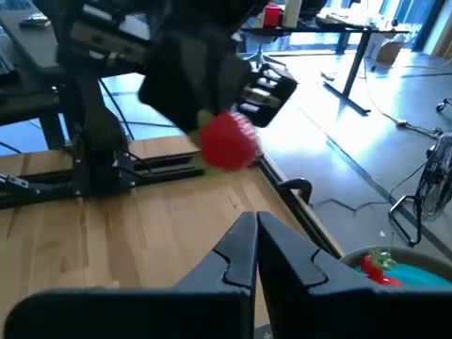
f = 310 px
1. Please work out how wide the red strawberry near (228, 135) is. (Unit: cm) Digits only.
2.9
2. What distance separates the red strawberry near (228, 135) from the camera, in cm? Digits only.
15.1
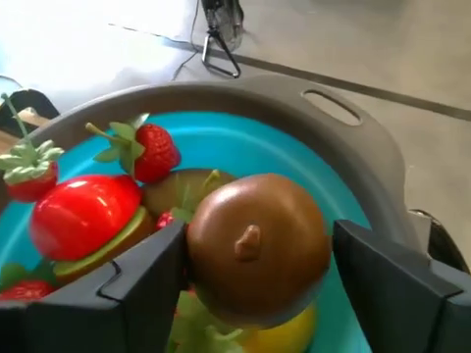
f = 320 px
3. Please work out how wide the brown fruit near (258, 238) is. (Unit: cm) Digits only.
4.2
4. What distance separates the red fruit near (85, 210) from the camera, in cm? Digits only.
14.0
